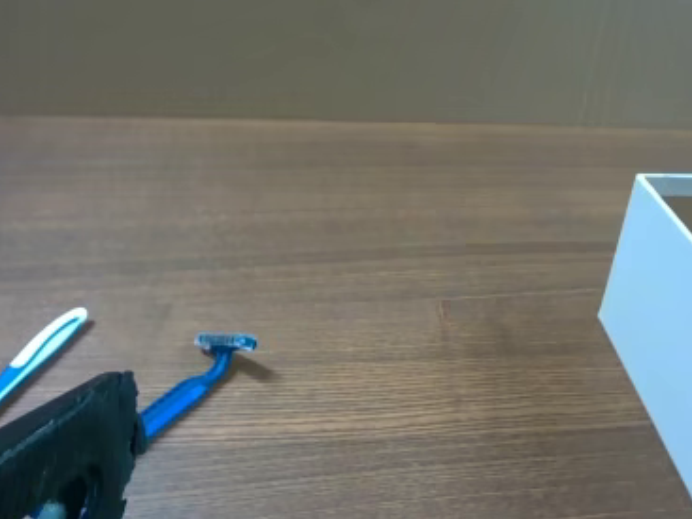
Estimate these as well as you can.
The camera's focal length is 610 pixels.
Where is the razor at pixel column 197, row 385 left-right relative to the gripper fingers, and how far? (in cm)

Left by 12.1 centimeters

How much further along its pointing direction must the tool tip go to reach the level of the razor at pixel column 197, row 385? (in cm)

About 16.3 centimeters

